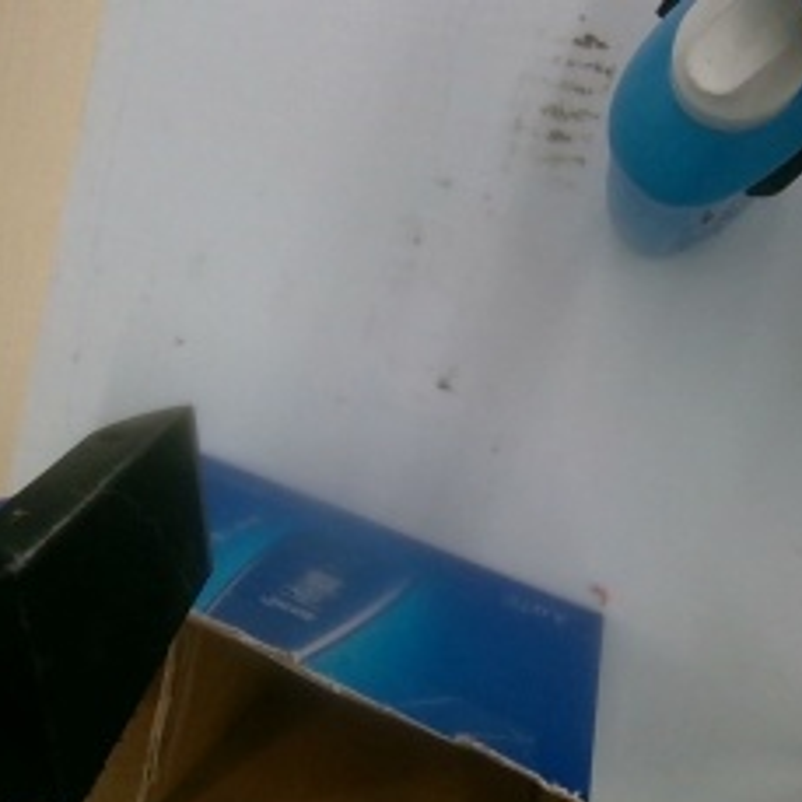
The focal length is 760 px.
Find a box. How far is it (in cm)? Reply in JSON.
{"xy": [323, 656], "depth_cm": 27.1}
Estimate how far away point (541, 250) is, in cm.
38.1
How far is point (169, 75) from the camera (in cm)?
41.1
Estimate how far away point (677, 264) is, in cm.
36.7
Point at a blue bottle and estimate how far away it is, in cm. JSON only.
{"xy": [747, 68], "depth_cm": 17.8}
